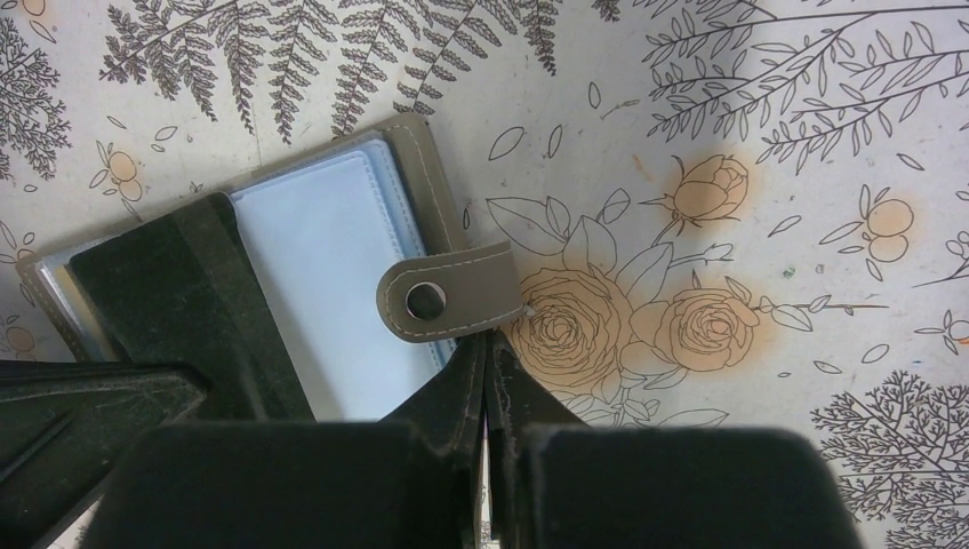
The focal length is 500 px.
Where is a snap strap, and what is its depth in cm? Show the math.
Position in the image: (443, 300)
Edge pixels: (379, 308), (518, 282)
Apparent span = √((518 − 379)² + (308 − 282)²) = 141 px
Real span ≈ 3.9 cm
Depth = focal length × real span ÷ apparent span = 500 × 3.9 ÷ 141 = 13.8 cm
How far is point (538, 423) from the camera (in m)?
0.078
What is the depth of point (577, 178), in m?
0.136
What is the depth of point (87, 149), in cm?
16.2
